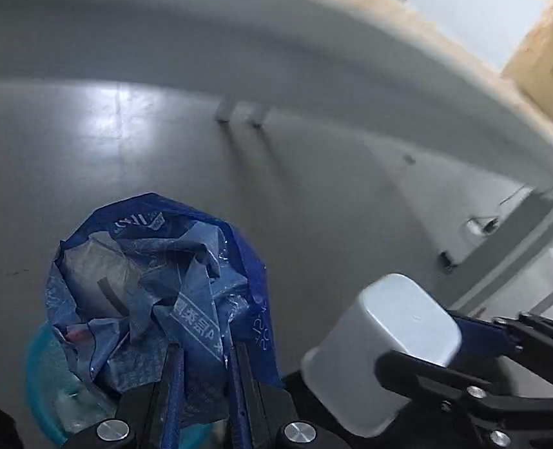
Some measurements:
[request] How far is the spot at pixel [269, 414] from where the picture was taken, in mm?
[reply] 87 mm
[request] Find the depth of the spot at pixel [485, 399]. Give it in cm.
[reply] 12 cm
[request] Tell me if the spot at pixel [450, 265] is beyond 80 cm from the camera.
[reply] yes
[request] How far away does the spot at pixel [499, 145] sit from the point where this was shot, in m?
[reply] 0.27 m
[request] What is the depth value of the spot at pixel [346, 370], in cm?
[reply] 17 cm
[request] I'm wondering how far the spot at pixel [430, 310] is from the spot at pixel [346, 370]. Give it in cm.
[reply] 5 cm
